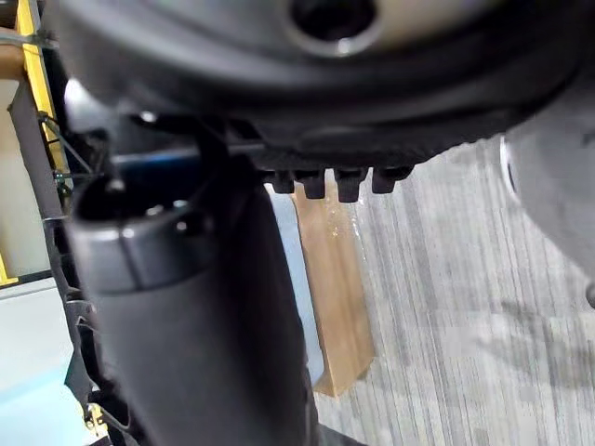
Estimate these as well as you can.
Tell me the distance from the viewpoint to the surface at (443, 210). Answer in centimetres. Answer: 70.4 centimeters
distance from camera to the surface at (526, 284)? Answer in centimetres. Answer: 63.9 centimeters
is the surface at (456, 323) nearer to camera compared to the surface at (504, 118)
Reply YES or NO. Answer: NO
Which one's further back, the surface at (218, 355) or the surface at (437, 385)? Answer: the surface at (437, 385)
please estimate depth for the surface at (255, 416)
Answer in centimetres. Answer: 6.6 centimeters
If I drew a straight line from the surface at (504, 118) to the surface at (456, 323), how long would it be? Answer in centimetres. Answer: 83.2 centimeters
